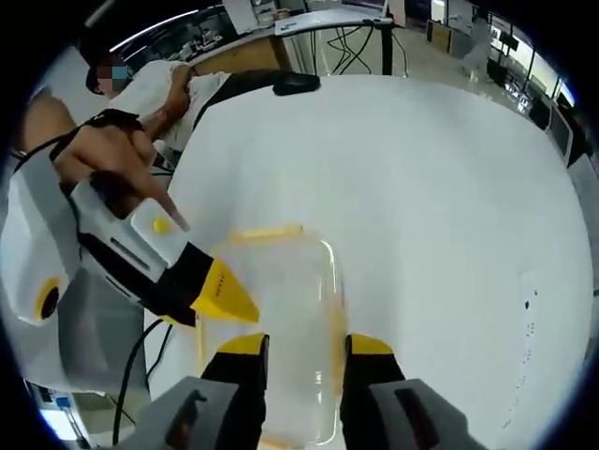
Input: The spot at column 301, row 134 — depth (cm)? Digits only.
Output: 27.3
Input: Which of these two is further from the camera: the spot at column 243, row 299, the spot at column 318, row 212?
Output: spot at column 318, row 212
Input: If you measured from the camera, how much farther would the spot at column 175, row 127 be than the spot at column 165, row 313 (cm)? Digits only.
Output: 50.1
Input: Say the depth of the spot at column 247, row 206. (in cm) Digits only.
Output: 24.8
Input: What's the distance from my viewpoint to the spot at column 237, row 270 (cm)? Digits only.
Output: 22.2
